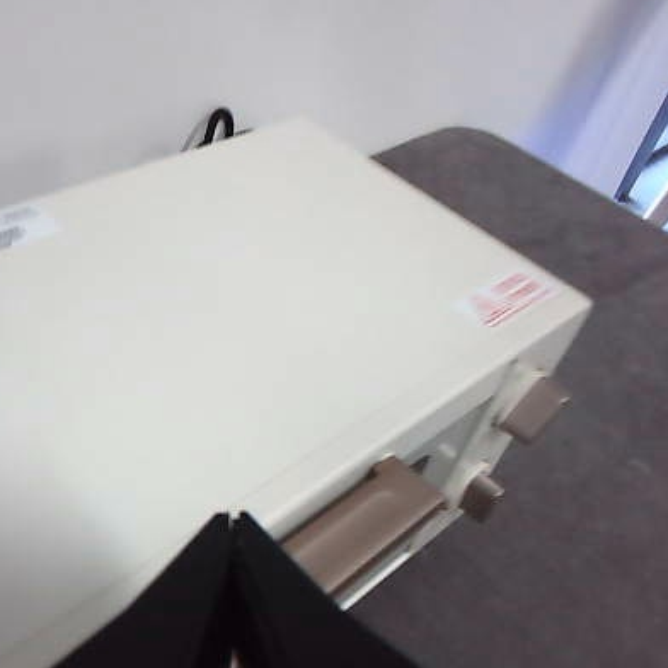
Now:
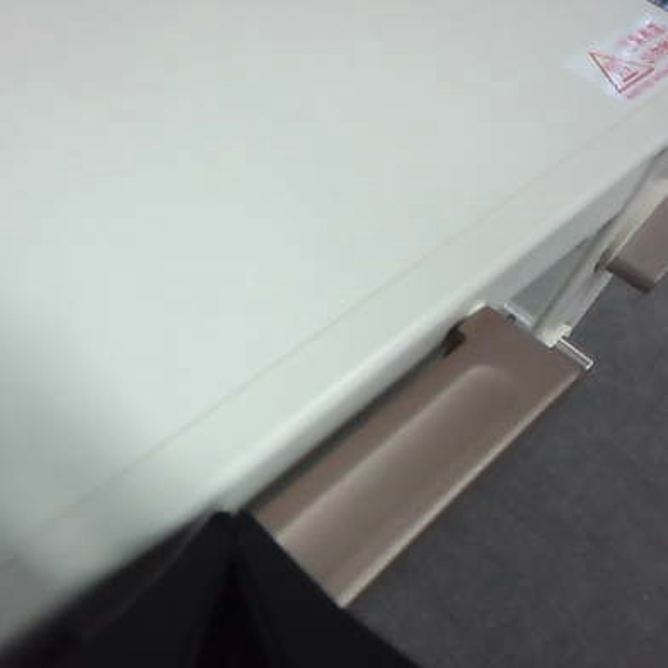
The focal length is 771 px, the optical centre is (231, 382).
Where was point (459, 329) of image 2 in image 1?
[375, 469]
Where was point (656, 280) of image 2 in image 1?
[531, 436]
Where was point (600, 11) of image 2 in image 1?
[485, 264]
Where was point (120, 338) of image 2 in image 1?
[179, 468]
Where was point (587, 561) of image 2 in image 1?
[512, 646]
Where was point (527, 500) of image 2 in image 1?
[468, 596]
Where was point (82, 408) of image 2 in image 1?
[159, 505]
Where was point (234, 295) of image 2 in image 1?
[242, 446]
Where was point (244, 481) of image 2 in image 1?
hidden
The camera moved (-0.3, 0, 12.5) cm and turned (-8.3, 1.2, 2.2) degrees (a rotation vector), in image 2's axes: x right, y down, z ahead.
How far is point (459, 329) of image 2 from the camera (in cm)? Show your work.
Same point in image 1: (375, 469)
Lens distortion: small
Without the rotation = (375, 469) rotated by (8.3, -1.2, -2.2) degrees = (359, 352)
Parallax in x = 359 - 459 = -100 px
Pixels from centre = 359 - 231 = 128 px
Depth = (focal length × move right - pixels from centre × move ahead) / parallax = (771 × (-0.3) - 128 × 12.5) / (-100) = (-231.3 - 1600) / (-100) = -1831.3 / (-100) = 18.3 cm
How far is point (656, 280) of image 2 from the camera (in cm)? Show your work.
Same point in image 1: (531, 436)
Lens distortion: small
Without the rotation = (531, 436) rotated by (8.3, -1.2, -2.2) degrees = (513, 313)
Parallax in x = 513 - 656 = -143 px
Pixels from centre = 513 - 231 = 282 px
Depth = (focal length × move right - pixels from centre × move ahead) / parallax = (771 × (-0.3) - 282 × 12.5) / (-143) = (-231.3 - 3525) / (-143) = -3756.3 / (-143) = 26.3 cm
